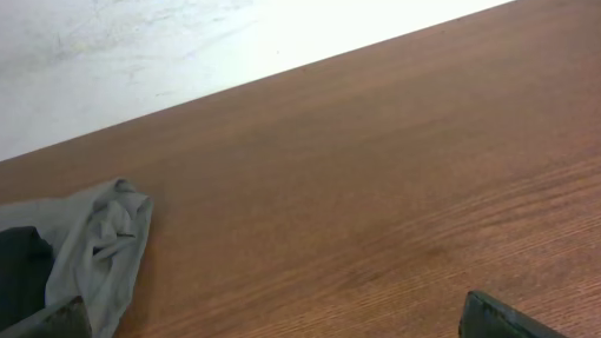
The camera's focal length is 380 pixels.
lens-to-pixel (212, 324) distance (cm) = 27.4
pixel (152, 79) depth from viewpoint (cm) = 56.9
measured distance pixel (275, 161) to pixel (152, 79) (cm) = 27.5
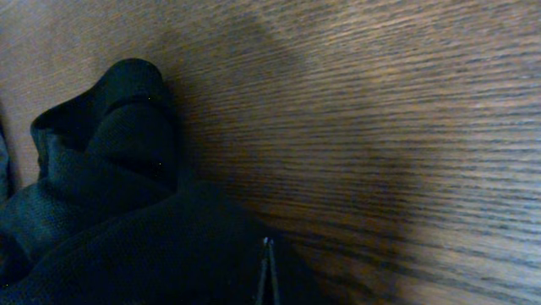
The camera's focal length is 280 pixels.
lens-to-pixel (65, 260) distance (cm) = 7.0
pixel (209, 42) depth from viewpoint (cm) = 10.6
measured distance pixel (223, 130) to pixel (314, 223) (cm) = 5.0
